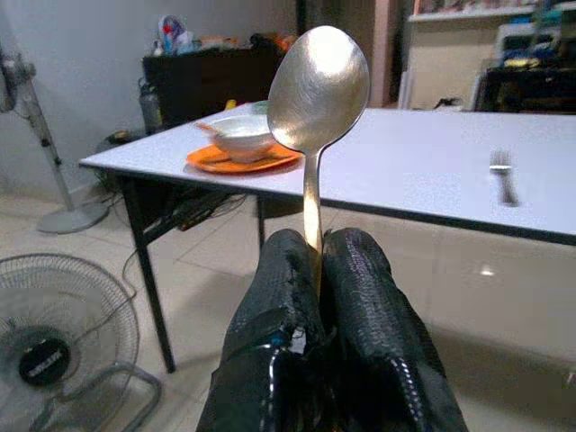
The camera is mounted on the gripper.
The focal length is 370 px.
[INFO] point x=191, y=378 z distance from camera: 97 cm
[INFO] foreground pick, point x=27, y=291 vs the shiny metal spoon at x=317, y=89: the shiny metal spoon at x=317, y=89
[INFO] camera depth of point x=306, y=49: 13 cm
[INFO] point x=221, y=149 range from camera: 60 cm
